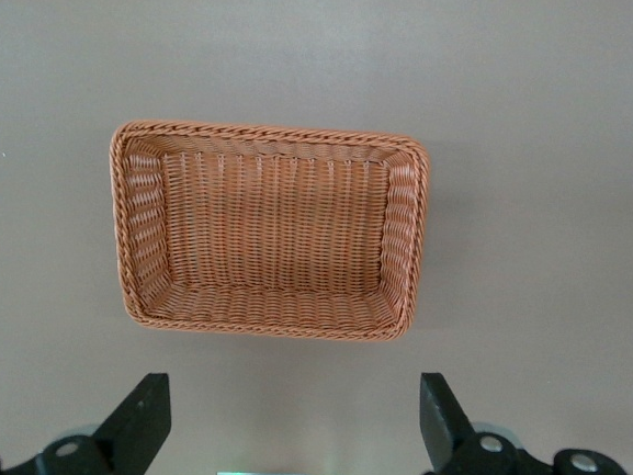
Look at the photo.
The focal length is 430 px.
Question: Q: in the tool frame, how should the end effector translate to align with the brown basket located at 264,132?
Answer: Move the gripper 5.1 centimetres to the left and 13.1 centimetres up.

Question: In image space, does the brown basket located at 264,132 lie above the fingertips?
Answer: Yes.

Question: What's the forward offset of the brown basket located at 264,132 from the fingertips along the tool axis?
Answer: Something like 29.4 centimetres.

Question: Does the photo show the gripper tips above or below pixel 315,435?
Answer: In the photo, the gripper tips are above pixel 315,435.

